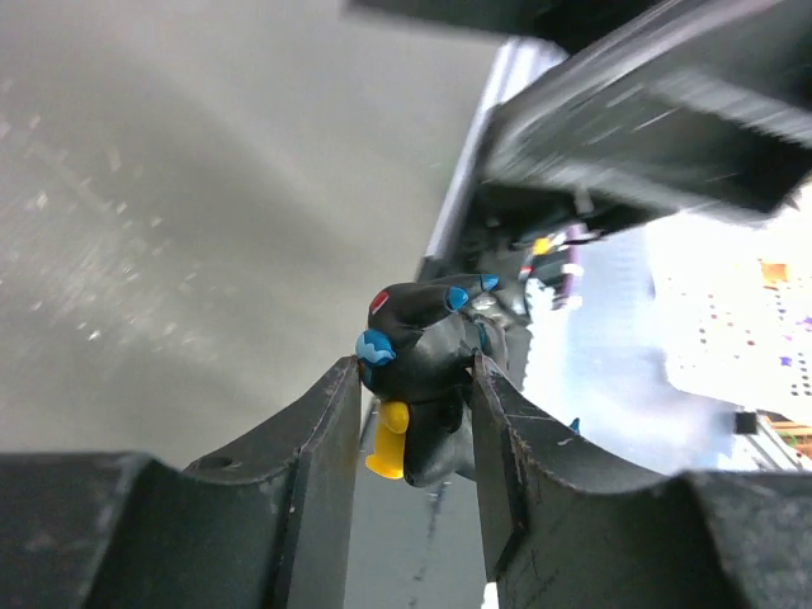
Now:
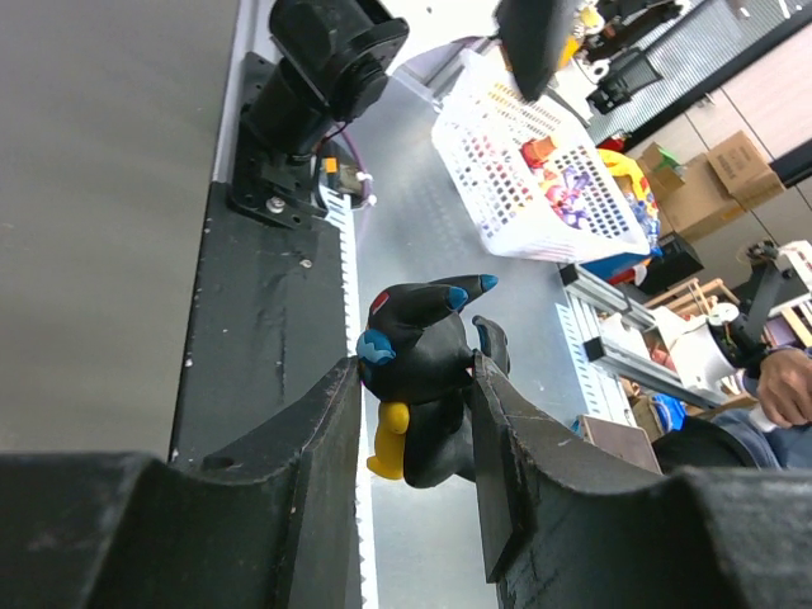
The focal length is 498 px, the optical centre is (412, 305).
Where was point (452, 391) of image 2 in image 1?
moved
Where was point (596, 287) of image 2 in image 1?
[771, 446]
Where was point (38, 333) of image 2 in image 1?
[221, 423]
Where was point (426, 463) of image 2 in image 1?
moved
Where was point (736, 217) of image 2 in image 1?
out of view
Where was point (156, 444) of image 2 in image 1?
hidden
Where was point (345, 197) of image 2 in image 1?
[546, 290]
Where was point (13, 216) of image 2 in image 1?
[235, 277]
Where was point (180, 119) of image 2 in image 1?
[414, 175]
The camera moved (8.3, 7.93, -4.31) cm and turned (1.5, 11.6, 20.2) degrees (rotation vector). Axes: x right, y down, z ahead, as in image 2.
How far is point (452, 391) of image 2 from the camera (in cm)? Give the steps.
Match in image 1: it moved, so can't triangulate
Estimated depth ~ 13.8 cm
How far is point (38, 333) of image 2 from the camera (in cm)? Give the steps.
Match in image 1: (221, 423)
Lens distortion: small
Corrected for the turn = (221, 423) rotated by (-1.5, -11.6, -20.2) degrees = (157, 533)
Parallax in y = 533 - 333 = 200 px
Pixels from centre = 533 - 305 = 228 px
Depth = (focal length * move down - pixels from centre * move ahead) / parallax = (498 * 7.93 - 228 * (-4.31)) / 200 = (3949.14 - (-982.68)) / 200 = 4931.82 / 200 = 24.7 cm
